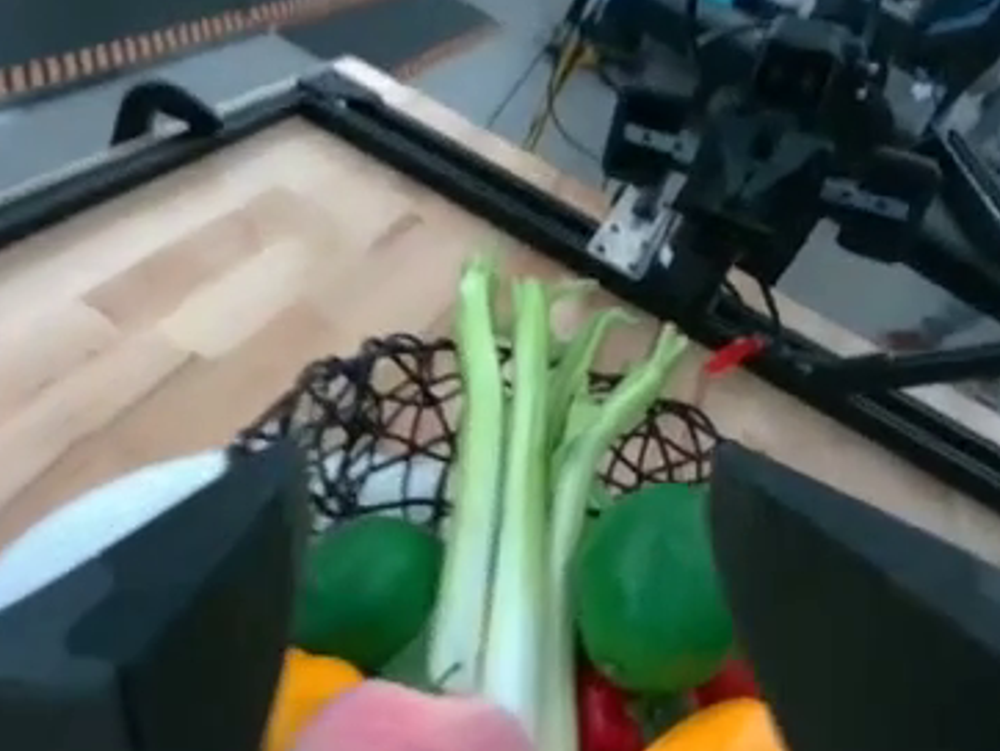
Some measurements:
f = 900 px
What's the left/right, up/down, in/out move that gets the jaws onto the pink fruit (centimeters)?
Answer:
left: 1.8, down: 13.8, forward: 9.4
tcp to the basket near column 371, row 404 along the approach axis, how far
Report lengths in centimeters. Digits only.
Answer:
25.1
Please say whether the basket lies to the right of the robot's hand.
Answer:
no
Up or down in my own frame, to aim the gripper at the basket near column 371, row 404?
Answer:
down
